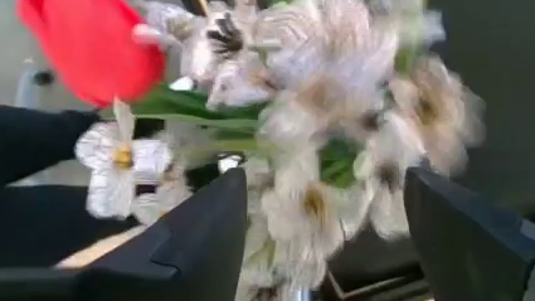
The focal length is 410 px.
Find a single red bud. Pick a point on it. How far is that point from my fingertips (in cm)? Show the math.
Where the fingertips would meet: at (336, 186), depth ≈ 10.9 cm
Single red bud: at (91, 37), depth ≈ 12.9 cm
Forward = object depth - fingertip depth = 12.9 - 10.9 = 2.0 cm
Right of the fingertips ≈ -7.5 cm
Down from the fingertips ≈ -4.3 cm
Straight-line distance = √(forward² + right² + down²) = √(2.0² + (-7.5)² + (-4.3)²) = 8.9 cm
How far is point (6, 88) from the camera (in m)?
1.876
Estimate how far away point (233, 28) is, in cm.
13.9
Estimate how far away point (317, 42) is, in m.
0.145
